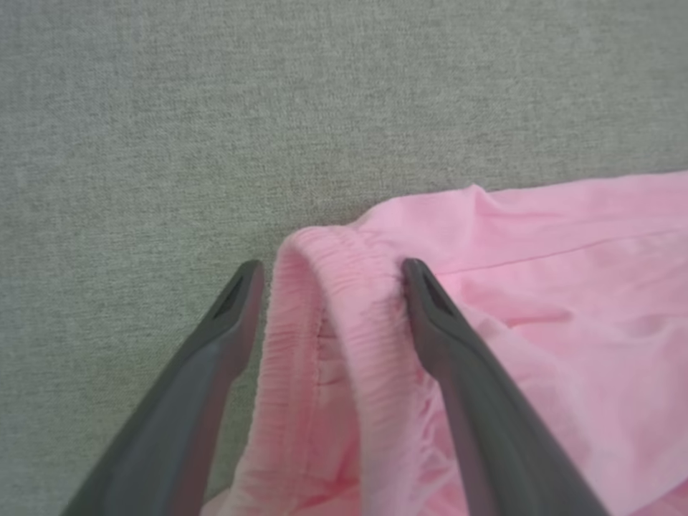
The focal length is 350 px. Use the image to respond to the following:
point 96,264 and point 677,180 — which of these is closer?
point 96,264

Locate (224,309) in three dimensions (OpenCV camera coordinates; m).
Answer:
(-0.029, 0.013, 0.083)

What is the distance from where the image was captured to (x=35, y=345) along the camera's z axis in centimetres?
11.8

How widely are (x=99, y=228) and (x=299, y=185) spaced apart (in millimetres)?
74

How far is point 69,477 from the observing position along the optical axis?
0.408ft

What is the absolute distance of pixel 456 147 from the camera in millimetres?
131

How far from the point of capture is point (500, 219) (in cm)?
13.0

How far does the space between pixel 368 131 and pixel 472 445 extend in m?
0.103

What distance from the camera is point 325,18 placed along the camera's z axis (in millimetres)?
124

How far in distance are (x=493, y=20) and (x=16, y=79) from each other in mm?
181

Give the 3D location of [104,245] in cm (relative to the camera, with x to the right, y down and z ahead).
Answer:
(-8.6, -0.5, 11.8)

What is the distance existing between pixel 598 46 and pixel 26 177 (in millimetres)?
225

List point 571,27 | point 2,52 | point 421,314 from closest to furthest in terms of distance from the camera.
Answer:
point 421,314
point 2,52
point 571,27

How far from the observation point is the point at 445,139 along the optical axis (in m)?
0.131

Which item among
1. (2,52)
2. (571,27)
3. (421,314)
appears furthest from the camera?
(571,27)

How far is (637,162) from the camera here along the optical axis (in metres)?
0.141

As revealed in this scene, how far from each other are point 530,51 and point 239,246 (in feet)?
0.440

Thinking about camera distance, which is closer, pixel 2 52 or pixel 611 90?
pixel 2 52

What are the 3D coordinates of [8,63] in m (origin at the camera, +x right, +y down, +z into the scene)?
(-0.124, -0.072, 0.112)

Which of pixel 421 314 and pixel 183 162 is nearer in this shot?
pixel 421 314

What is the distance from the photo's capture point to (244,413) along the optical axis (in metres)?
0.126

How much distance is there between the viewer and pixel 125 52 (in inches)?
4.58

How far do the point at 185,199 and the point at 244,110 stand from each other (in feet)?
0.127
